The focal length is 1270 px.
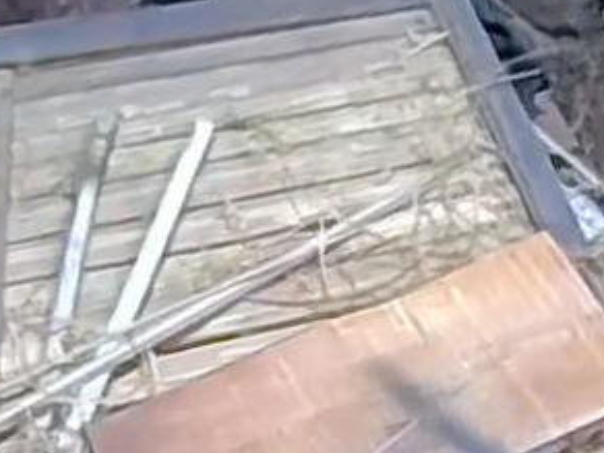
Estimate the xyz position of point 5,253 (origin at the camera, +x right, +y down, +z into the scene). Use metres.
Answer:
(-0.134, 0.012, 0.569)

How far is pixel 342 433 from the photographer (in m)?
0.513

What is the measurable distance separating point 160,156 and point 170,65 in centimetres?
6.1

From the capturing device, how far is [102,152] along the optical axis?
60.5cm

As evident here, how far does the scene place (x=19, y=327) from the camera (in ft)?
1.804

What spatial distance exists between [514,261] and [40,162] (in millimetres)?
226

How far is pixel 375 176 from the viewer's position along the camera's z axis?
0.621 m

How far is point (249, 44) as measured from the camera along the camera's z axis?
65.9 cm

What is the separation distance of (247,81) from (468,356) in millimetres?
193

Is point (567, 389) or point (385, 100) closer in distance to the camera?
point (567, 389)

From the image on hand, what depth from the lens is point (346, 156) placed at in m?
0.628

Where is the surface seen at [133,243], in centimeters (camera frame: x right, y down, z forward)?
(-7.7, 0.7, 57.5)

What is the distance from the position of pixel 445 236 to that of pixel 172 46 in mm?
171

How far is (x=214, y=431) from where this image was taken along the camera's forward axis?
1.671 feet

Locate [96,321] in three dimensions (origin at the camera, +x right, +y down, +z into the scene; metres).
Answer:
(-0.089, 0.041, 0.549)

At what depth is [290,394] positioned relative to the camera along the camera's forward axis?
52.1 cm

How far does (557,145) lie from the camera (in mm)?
1053

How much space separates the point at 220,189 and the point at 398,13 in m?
0.156

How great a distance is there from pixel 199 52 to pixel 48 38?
0.077m
